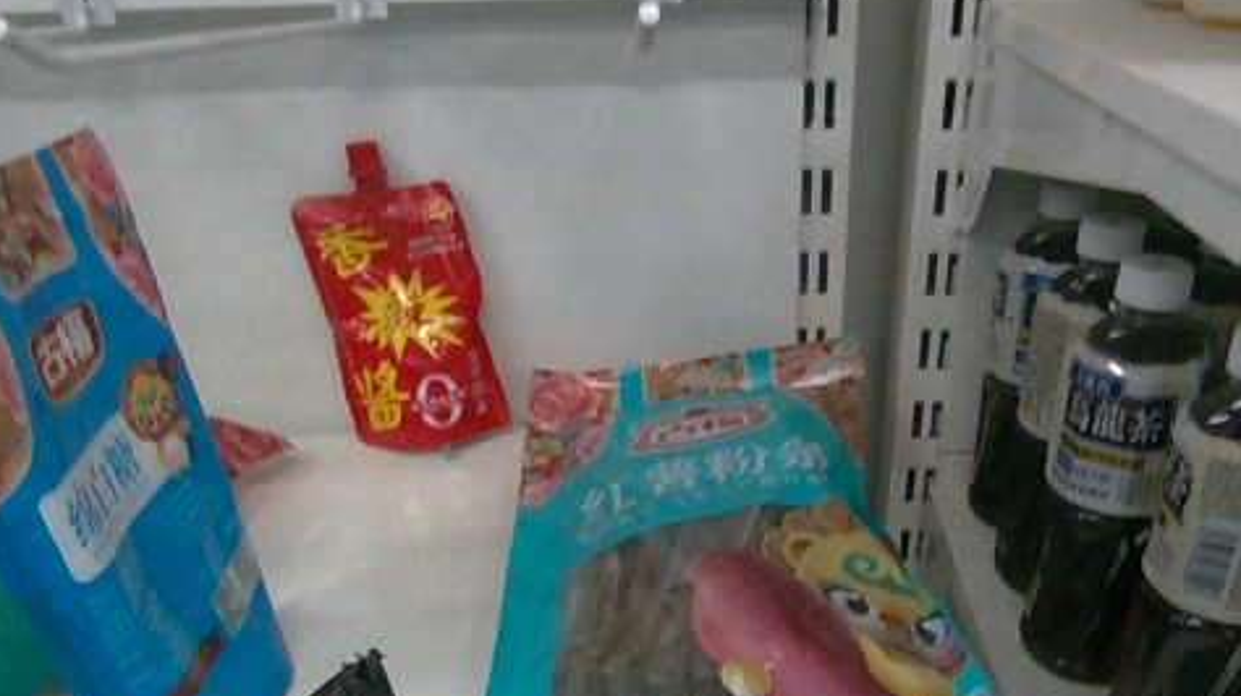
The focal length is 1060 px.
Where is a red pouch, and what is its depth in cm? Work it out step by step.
Pixel: (401, 315)
Opposite edges: (356, 145), (446, 446)
Size in the image = √((446 - 356)² + (446 - 145)²) = 314 px
Real size ≈ 17.3 cm
Distance = focal length · real size / size in the image = 1060 · 17.3 / 314 = 58.4 cm
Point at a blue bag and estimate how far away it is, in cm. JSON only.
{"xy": [87, 446], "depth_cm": 34.8}
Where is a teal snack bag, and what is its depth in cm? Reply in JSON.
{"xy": [755, 652], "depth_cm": 39.4}
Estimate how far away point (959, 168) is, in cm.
60.1
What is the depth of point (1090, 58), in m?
0.39
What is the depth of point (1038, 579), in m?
0.53
